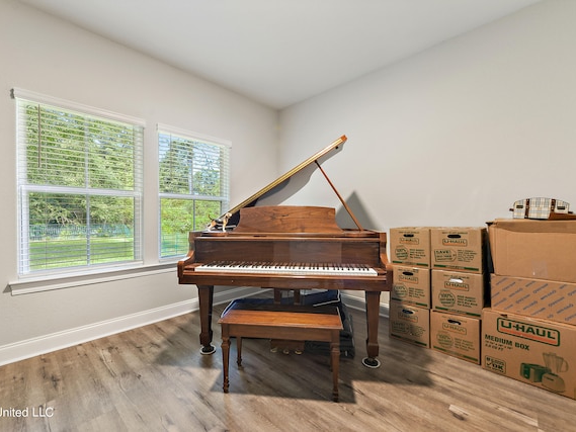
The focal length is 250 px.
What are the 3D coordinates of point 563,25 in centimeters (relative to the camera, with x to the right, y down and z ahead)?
(203, -140, 187)

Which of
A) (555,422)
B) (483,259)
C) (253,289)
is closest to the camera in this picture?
(555,422)

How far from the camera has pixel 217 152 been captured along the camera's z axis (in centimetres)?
324

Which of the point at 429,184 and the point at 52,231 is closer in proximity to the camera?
the point at 52,231

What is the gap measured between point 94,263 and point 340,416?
2.37 meters

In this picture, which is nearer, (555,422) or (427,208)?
(555,422)

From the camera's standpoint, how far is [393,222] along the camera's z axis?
2782 millimetres

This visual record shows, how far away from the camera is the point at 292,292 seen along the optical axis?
350 cm

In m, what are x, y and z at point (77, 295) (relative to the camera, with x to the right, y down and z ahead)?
(-1.81, 0.69, 2.20)

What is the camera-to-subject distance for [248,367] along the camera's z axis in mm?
1805

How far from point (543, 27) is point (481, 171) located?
112 centimetres

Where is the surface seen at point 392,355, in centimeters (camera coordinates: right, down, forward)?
(81, 108, 197)

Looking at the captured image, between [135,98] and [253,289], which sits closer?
[135,98]

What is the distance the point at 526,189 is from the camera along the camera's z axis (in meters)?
2.03

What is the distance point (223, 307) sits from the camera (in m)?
3.03

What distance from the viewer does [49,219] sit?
2120mm

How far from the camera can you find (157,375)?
1.72 meters

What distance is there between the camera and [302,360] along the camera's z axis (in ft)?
6.22

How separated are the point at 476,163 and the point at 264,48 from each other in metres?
2.26

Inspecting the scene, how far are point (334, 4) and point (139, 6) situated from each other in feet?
5.01

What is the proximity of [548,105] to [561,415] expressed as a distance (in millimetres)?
2065

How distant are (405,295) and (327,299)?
0.67 meters

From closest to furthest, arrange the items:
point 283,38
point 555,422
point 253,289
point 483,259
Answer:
point 555,422 < point 483,259 < point 283,38 < point 253,289
